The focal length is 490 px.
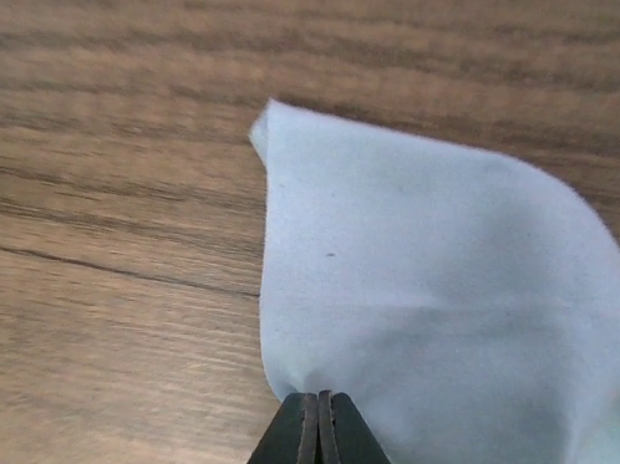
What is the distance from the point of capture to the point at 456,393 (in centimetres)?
10.7

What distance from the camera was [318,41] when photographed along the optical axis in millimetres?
114

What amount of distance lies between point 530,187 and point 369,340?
4.9cm

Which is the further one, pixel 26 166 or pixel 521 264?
pixel 26 166

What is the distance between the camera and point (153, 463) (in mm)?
124

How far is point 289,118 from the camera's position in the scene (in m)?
0.112

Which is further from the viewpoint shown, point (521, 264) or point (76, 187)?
point (76, 187)

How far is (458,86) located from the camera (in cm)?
11.0

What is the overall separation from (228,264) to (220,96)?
0.041 metres

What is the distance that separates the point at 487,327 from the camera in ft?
0.347

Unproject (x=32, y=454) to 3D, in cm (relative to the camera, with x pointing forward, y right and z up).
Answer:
(12.9, -7.5, -6.1)

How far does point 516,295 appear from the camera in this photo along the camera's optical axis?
104 mm

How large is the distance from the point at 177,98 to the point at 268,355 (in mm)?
66

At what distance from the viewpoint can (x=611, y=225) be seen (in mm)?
106

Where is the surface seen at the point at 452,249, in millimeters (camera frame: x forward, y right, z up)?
(107, 31, -4)

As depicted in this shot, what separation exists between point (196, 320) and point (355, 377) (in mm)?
42

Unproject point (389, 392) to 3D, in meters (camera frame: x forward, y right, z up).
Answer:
(0.111, 0.018, -0.037)

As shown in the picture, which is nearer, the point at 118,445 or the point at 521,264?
the point at 521,264

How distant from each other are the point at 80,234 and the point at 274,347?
0.058 m

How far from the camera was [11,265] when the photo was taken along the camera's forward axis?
128 millimetres

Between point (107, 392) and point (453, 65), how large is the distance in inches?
4.62
